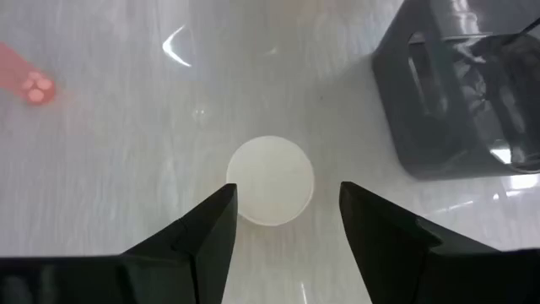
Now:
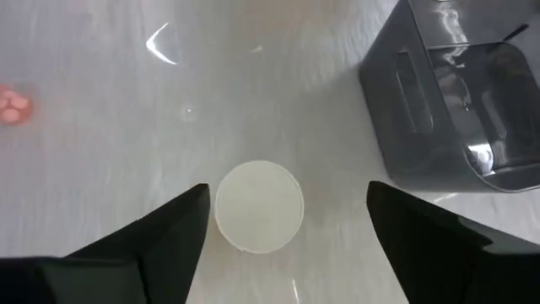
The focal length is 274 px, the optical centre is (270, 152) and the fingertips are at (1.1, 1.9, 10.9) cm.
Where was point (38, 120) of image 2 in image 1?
[59, 103]
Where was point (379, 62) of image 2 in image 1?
[392, 47]
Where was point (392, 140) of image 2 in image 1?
[406, 128]
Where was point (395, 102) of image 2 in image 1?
[408, 88]
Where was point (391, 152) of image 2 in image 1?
[404, 140]
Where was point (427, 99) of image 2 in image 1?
[442, 85]
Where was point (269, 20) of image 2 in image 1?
[283, 17]
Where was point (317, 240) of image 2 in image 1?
[327, 223]
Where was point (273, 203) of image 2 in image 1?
[284, 176]
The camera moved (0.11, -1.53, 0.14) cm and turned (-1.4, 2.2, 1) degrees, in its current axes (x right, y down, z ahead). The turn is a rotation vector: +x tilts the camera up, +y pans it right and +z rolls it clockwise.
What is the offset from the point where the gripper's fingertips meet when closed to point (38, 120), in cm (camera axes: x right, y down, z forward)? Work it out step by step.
In image 1: (59, 103)
Lens distortion: small
With the camera's turn undone = (59, 103) rotated by (1.4, -2.2, -1) degrees = (40, 98)
Disparity in y = 98 - 120 = -22 px
Pixels from centre = 98 - 152 = -54 px
Depth = (focal length * move down - pixels from centre * move ahead) / disparity = (274 * (-1.53) - (-54) * 0.14) / (-22) = (-419.22 - (-7.56)) / (-22) = -411.66 / (-22) = 18.7 cm
Right of the camera ≈ -16.0 cm
Down from the camera ≈ -2.2 cm
Offset = (right, down, depth) - fingertips = (-16.0, -2.2, 18.7) - (1.1, 1.9, 10.9) = (-17.1, -4.1, 7.8) cm
Between the fingers? no
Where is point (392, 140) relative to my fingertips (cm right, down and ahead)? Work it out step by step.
In image 1: (406, 128)
Lens distortion: small
With the camera's turn undone = (406, 128) rotated by (1.4, -2.2, -1) degrees = (393, 119)
Disparity in y = 119 - 140 = -21 px
Pixels from centre = 119 - 152 = -33 px
Depth = (focal length * move down - pixels from centre * move ahead) / disparity = (274 * (-1.53) - (-33) * 0.14) / (-21) = (-419.22 - (-4.62)) / (-21) = -414.6 / (-21) = 19.7 cm
Right of the camera = (x - centre x) * depth / focal length = (392 - 270) * 19.7 / 274 = 8.8 cm
Down from the camera = (y - centre y) * depth / focal length = (140 - 152) * 19.7 / 274 = -0.9 cm
Offset = (right, down, depth) - fingertips = (8.8, -0.9, 19.7) - (1.1, 1.9, 10.9) = (7.7, -2.8, 8.8) cm
Between the fingers? no
